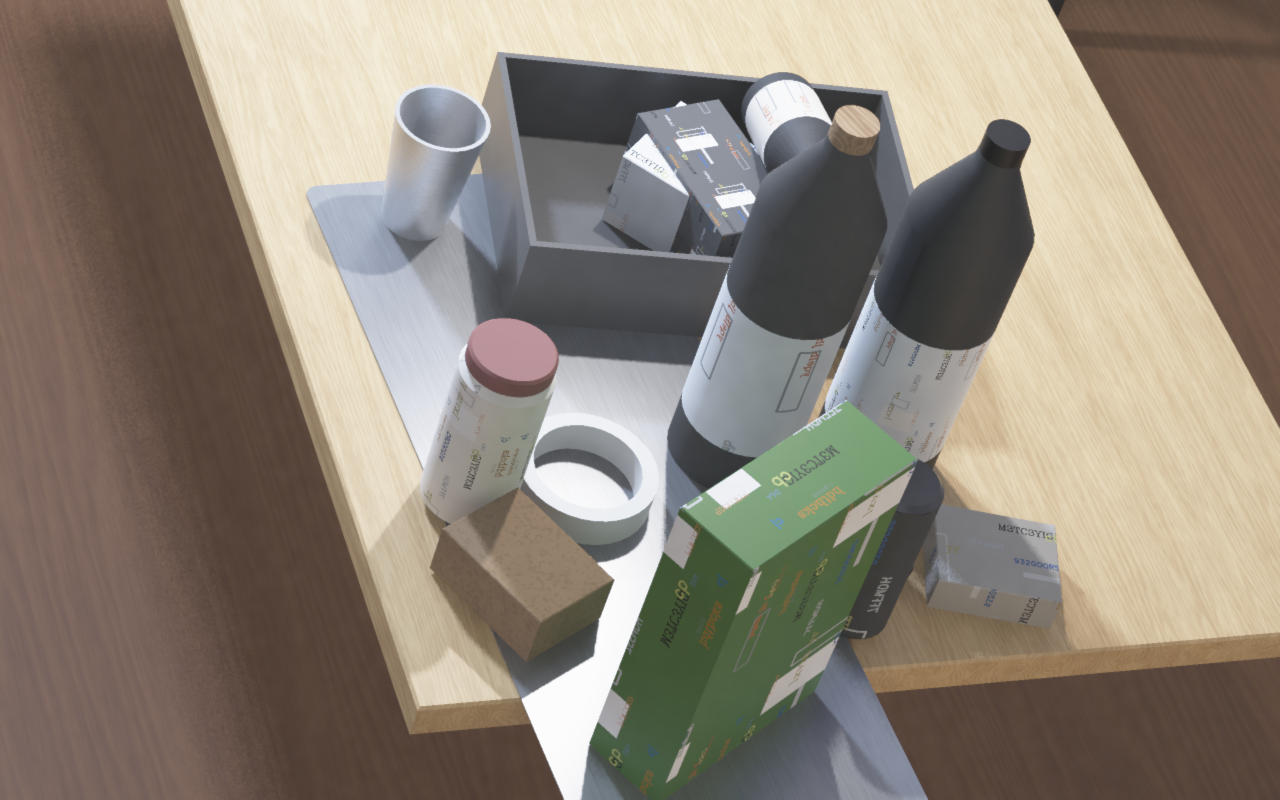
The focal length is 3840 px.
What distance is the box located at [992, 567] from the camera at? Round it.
About 2.6 m from the camera.
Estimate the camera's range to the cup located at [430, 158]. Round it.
Around 2.7 m.
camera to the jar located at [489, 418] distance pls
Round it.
I'd say 2.5 m.
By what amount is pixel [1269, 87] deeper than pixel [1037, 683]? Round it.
Depth difference is 0.8 m.
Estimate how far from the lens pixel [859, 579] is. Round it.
About 2.4 m from the camera.
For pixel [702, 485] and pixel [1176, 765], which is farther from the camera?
Looks like pixel [1176, 765].
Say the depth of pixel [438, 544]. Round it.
The camera is 2.5 m from pixel [438, 544].
